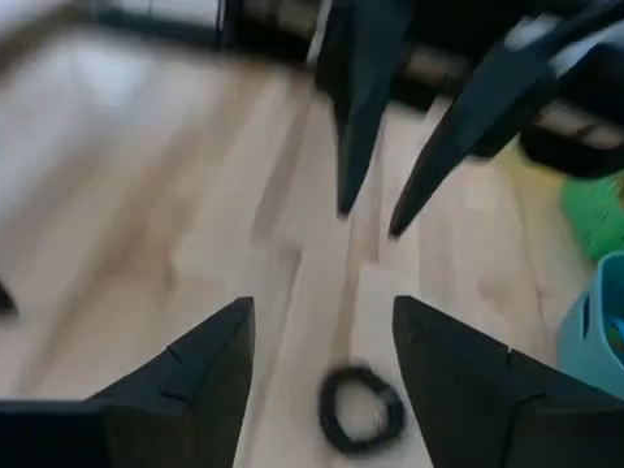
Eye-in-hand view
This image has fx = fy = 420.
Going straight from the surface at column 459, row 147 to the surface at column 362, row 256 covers 18 centimeters.
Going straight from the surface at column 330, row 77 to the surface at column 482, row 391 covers 15 centimeters.
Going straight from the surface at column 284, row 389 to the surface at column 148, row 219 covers 16 centimeters.
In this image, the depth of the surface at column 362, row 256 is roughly 32 centimeters.
